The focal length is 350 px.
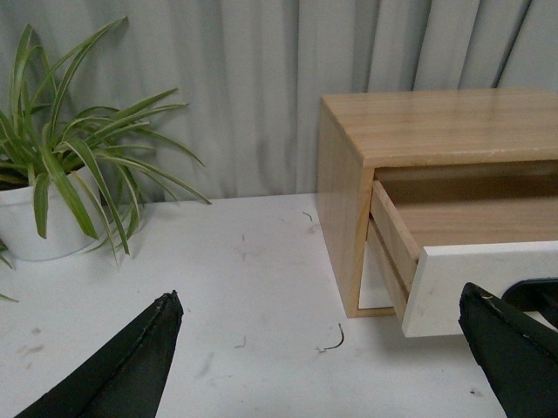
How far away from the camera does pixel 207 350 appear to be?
1.278ft

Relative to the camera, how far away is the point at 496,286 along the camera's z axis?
223mm

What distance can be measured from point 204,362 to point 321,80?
0.451m

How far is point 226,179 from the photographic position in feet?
2.218

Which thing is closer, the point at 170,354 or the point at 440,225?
the point at 170,354

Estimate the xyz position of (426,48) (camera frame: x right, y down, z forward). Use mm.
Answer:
(233, -262, 545)

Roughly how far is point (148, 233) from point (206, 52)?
1.029 ft

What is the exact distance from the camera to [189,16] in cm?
52.6

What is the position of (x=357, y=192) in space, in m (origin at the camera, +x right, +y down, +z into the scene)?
(0.075, -0.020, 0.333)

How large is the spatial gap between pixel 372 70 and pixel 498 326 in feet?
1.826

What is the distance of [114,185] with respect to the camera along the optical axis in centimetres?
61.8

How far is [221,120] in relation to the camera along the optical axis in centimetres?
61.4

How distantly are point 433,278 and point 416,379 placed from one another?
189 mm

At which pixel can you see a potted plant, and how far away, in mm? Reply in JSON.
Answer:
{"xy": [52, 174], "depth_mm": 450}

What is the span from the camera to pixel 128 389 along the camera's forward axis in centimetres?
7.2

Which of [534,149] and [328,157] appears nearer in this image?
[534,149]

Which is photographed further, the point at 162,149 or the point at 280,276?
the point at 162,149

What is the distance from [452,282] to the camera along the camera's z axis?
221mm
